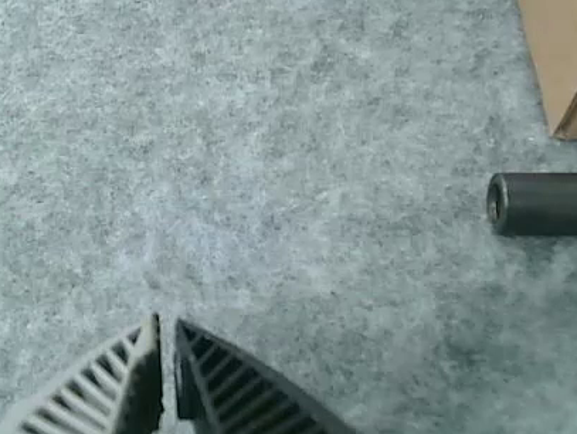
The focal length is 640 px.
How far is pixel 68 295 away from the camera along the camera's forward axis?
7.81 inches

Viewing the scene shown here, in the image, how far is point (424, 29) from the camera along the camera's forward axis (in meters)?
0.248

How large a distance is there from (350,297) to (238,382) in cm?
8.9

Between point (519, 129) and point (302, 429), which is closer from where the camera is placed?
point (302, 429)

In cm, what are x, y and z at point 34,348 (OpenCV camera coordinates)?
(-7.8, 4.1, 19.1)

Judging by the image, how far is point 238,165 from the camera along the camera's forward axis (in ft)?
0.716

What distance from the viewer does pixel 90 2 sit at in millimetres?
258

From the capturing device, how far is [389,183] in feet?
0.700

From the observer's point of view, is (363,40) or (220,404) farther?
(363,40)

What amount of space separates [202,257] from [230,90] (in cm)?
6.8

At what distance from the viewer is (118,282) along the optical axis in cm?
19.9

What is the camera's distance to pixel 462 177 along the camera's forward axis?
0.215 meters

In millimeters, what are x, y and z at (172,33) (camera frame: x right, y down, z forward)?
(-46, -72, 249)

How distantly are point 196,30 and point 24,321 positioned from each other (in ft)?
0.420

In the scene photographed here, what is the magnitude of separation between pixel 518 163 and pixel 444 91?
0.037 meters

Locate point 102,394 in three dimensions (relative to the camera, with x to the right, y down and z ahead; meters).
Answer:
(-0.031, 0.030, 0.105)

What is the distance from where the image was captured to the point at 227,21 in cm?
25.1

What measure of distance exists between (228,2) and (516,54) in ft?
0.361

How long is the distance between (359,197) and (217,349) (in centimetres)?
10.3

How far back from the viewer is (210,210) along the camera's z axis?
21.0cm

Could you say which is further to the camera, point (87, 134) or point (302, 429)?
point (87, 134)
